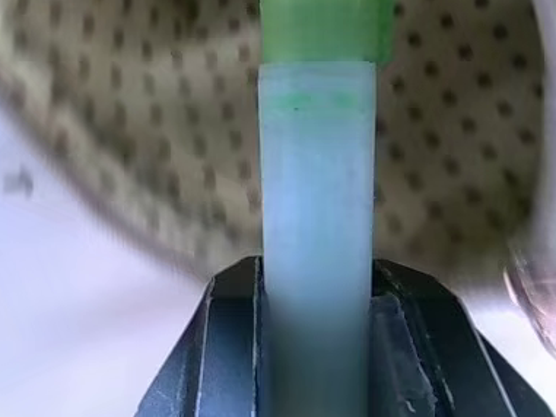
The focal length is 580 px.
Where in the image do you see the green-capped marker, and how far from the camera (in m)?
[317, 168], 0.075 m

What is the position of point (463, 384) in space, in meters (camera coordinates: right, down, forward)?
(0.021, 0.020, 0.064)

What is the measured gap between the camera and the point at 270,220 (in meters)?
0.078

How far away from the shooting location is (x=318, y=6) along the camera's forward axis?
0.242ft

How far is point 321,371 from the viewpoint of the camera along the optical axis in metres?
0.078

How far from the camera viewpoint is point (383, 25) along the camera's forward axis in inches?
3.06

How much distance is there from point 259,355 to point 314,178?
24 mm

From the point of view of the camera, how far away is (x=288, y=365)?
0.256 feet

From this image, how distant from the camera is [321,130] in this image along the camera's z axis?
0.075 m

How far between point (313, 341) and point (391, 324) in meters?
0.011

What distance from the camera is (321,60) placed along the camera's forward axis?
2.94 inches

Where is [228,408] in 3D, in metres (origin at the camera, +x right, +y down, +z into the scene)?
(-0.005, 0.022, 0.061)

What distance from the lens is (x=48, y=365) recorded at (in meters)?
0.153

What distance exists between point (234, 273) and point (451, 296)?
31 mm

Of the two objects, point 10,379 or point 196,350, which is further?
point 10,379

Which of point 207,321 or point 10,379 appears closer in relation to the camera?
point 207,321
